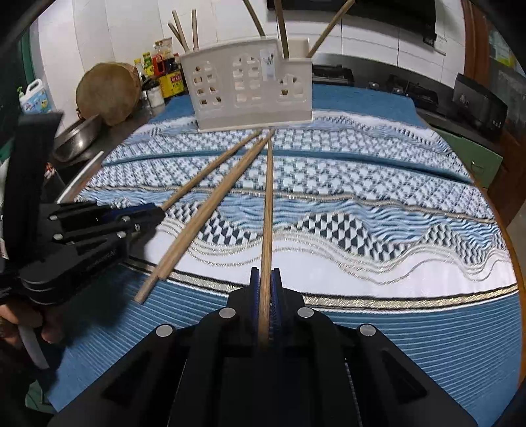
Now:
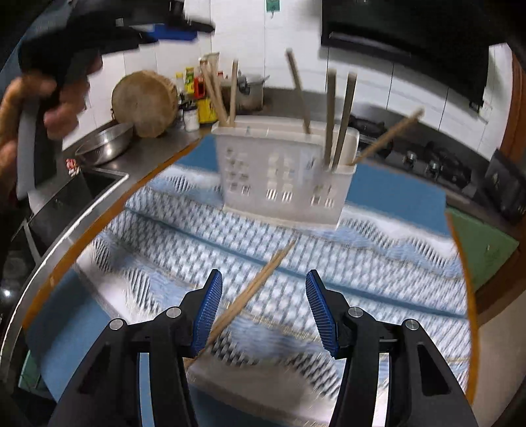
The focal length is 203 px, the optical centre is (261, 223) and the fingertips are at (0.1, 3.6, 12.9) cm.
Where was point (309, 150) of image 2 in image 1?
[266, 46]
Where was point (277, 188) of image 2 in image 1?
[245, 89]
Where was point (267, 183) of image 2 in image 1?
[235, 85]
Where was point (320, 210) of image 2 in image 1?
[291, 104]
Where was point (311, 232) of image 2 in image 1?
[288, 127]
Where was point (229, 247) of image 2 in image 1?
[208, 150]
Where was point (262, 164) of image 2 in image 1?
[227, 69]
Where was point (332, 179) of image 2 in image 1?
[294, 70]
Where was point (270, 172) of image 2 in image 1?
[235, 74]
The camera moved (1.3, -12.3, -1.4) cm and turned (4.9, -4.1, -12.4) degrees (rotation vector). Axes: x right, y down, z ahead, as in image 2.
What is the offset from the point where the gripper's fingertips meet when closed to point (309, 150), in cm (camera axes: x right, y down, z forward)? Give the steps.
In image 1: (266, 46)
Lens distortion: too large to triangulate
Estimated depth ≈ 22.2 cm
Right of the camera ≈ 5.6 cm
Down from the camera ≈ -8.5 cm
Offset = (right, down, depth) - fingertips = (5.6, -8.5, 22.2) - (0.1, 3.6, 12.9) = (5.5, -12.1, 9.3) cm
Is that point where the fingertips would close? no
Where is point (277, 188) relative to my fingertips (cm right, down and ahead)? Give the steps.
In image 1: (245, 89)
Lens distortion: too large to triangulate
Estimated depth ≈ 27.4 cm
Right of the camera = (x - centre x) × depth / focal length = (277 - 261) × 27.4 / 203 = 2.2 cm
Down from the camera = (y - centre y) × depth / focal length = (188 - 223) × 27.4 / 203 = -4.7 cm
Offset = (right, down, depth) - fingertips = (2.2, -4.7, 27.4) - (0.1, 3.6, 12.9) = (2.1, -8.3, 14.5) cm
Is that point where the fingertips would close? no
